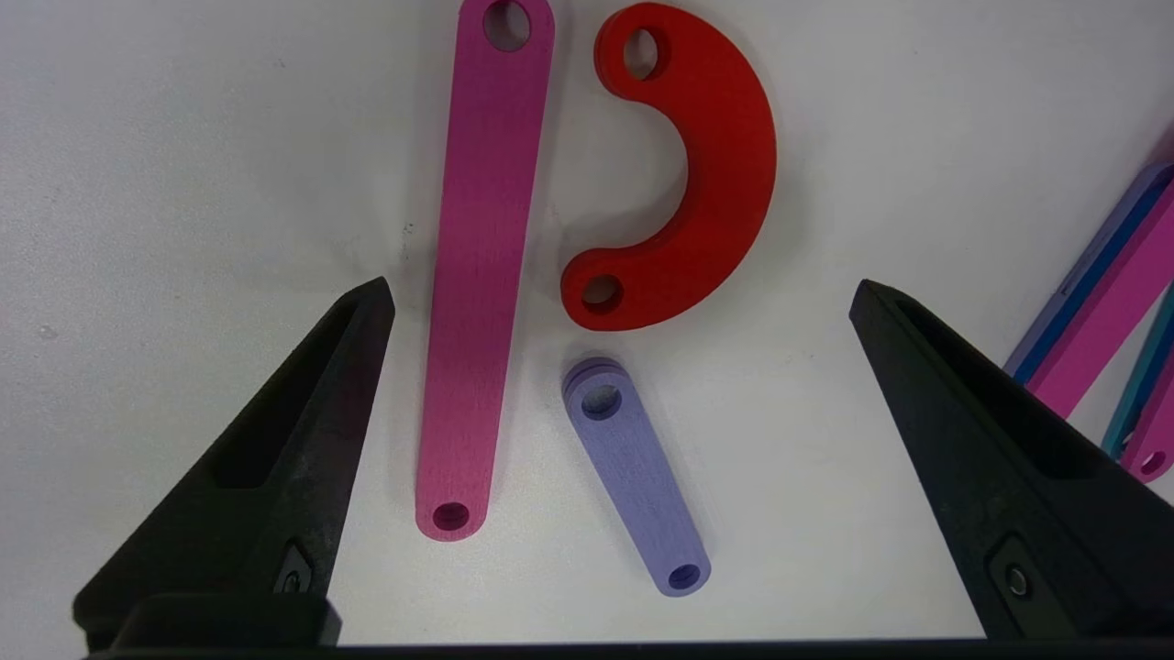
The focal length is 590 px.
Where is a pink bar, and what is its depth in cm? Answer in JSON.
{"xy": [499, 79], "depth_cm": 11.3}
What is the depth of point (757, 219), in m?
0.137
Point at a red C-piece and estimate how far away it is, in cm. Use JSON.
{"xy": [646, 280], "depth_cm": 13.7}
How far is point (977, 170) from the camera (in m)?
0.152
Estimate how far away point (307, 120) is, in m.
0.114
